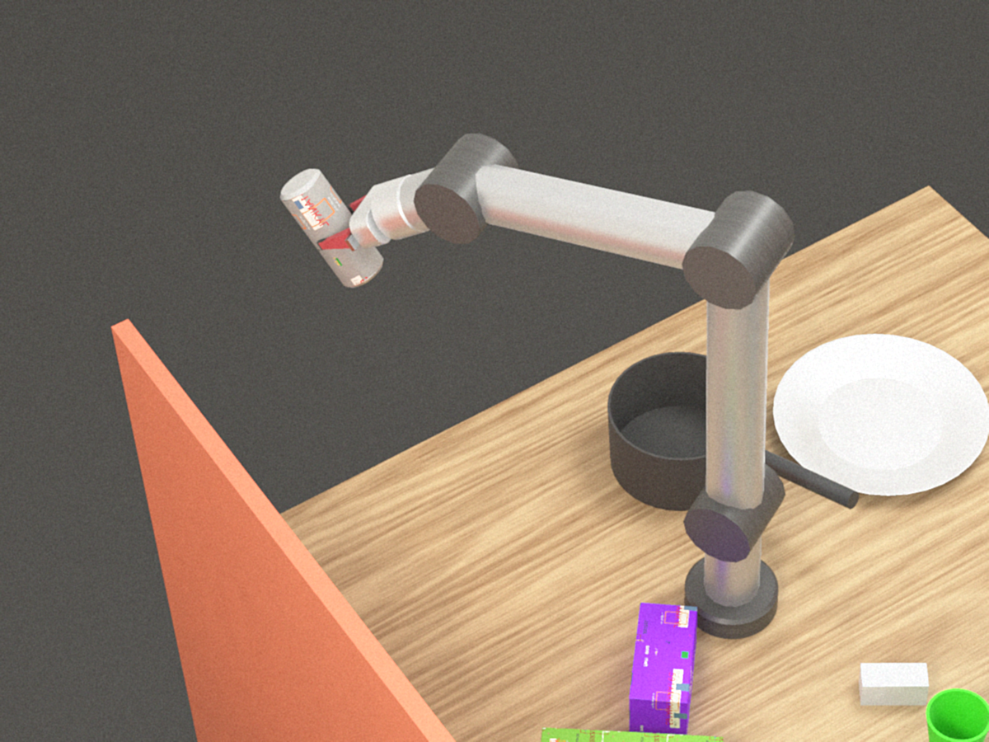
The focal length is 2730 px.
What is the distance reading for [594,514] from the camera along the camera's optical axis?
3.204m

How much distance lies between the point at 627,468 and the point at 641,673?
313 millimetres

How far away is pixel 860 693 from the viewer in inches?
118.54

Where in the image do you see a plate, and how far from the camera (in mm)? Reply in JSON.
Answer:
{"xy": [882, 414], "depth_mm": 3286}

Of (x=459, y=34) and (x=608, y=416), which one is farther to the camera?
(x=459, y=34)

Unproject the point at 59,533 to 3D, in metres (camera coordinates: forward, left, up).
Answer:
(4.040, 0.644, -0.241)

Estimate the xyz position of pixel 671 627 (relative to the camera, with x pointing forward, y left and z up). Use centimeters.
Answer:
(300.0, -19.4, -28.2)

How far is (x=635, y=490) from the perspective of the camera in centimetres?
320.5

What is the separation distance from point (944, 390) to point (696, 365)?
0.309 meters

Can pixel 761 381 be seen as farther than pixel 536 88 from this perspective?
No

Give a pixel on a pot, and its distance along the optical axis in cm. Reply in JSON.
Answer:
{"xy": [676, 435], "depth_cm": 327.6}

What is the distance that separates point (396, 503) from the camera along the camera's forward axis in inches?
127.05

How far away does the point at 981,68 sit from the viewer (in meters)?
4.653

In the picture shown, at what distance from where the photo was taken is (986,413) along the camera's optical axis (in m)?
3.256

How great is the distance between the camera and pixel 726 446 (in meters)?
2.863

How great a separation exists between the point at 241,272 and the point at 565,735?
1652mm

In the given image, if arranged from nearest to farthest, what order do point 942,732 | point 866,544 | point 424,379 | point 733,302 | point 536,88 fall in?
point 733,302
point 942,732
point 866,544
point 424,379
point 536,88

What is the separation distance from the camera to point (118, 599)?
155.62 inches

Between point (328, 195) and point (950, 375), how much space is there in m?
0.827
